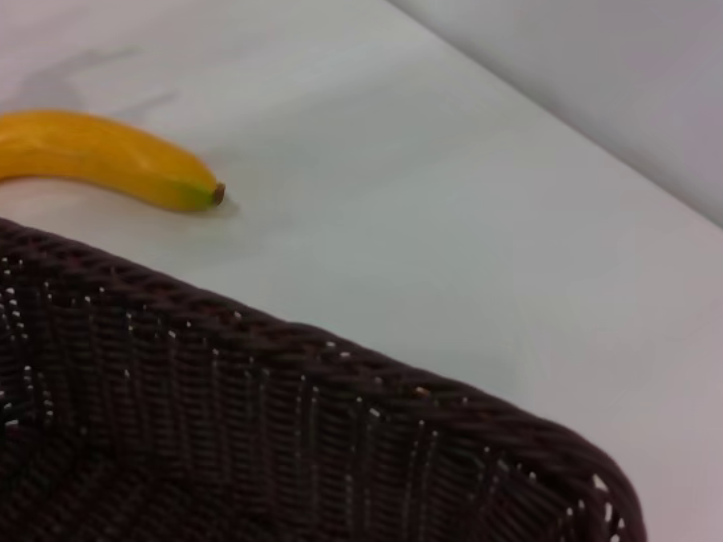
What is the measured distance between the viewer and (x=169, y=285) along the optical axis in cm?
29.7

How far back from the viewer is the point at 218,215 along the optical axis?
0.495 m

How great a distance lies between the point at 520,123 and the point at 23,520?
15.55 inches

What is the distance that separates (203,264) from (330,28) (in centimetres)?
27.5

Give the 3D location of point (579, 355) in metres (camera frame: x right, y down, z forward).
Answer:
(0.113, 0.044, 0.421)

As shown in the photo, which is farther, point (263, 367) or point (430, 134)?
point (430, 134)

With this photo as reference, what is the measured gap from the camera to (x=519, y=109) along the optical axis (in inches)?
22.55

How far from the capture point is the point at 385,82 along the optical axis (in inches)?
23.51

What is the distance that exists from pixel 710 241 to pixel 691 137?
0.208 ft

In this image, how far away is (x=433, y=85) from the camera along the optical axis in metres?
0.594

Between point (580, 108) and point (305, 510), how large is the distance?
346 mm

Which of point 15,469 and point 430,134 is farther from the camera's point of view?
point 430,134

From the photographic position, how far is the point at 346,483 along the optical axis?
1.008 ft

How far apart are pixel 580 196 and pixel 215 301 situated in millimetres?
294

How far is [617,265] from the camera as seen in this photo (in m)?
0.466

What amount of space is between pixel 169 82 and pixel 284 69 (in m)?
0.086

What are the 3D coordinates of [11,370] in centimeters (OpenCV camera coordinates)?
(-15.3, 4.4, 35.3)

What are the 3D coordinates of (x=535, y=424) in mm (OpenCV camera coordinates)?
(55, 49, 257)

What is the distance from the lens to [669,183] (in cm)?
51.5

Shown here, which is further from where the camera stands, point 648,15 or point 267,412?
point 648,15

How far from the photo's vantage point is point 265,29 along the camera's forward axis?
0.649 meters
